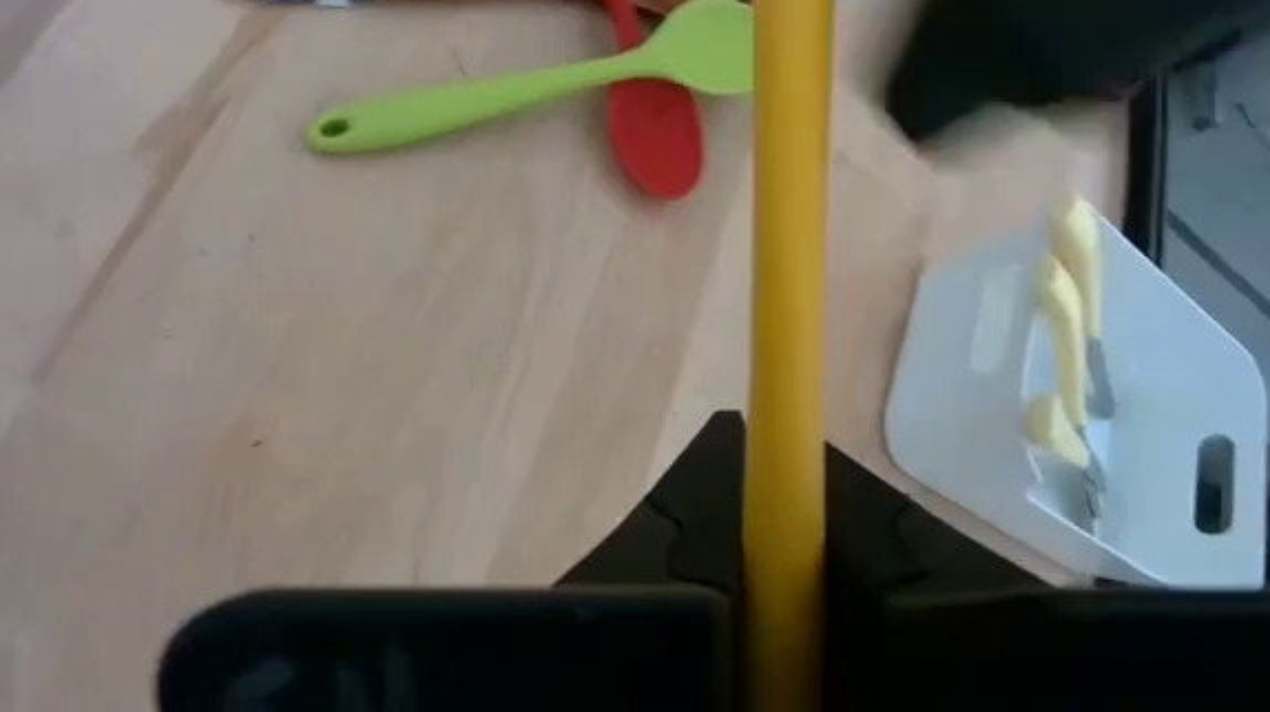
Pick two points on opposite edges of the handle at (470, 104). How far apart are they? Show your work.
Real span ≈ 13.2 cm
Opposite edges: (308, 140), (643, 67)
Span in the image = sqrt((643 - 308)^2 + (140 - 67)^2) = 343 px
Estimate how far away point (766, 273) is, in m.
0.07
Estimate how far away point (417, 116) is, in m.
0.26
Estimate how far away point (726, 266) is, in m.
0.33
